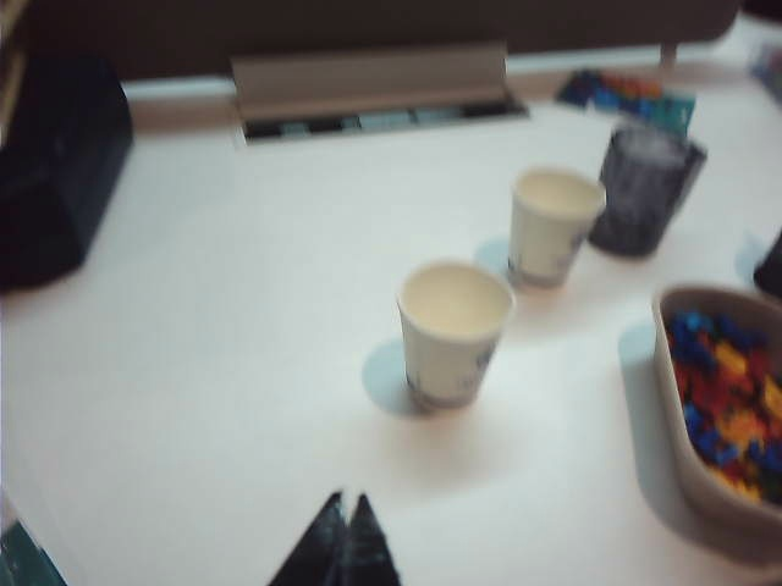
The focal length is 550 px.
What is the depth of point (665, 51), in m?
0.895
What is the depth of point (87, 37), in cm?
63.8
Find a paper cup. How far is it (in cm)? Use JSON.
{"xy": [457, 305], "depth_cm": 39.2}
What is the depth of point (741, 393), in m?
0.384
